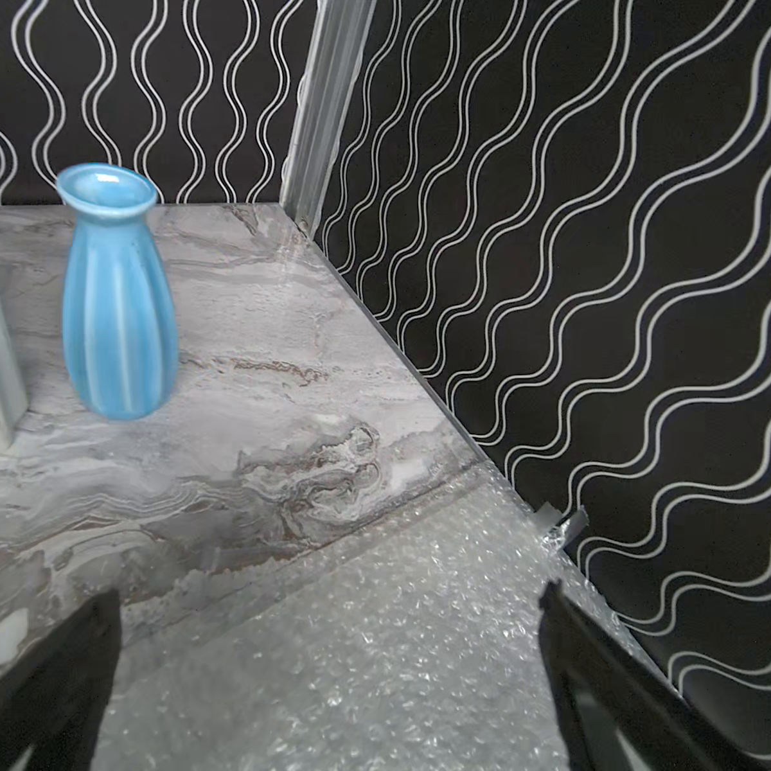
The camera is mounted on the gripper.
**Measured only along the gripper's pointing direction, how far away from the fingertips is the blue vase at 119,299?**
Approx. 13.1 cm

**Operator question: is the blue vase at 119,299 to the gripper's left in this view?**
Yes

